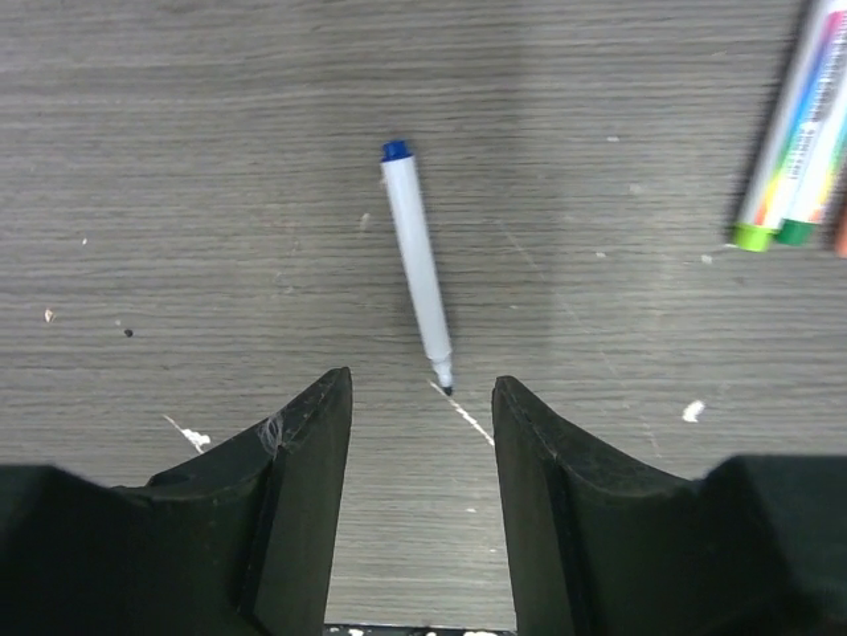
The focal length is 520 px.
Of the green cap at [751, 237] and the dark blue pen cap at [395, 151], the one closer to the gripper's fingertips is the dark blue pen cap.
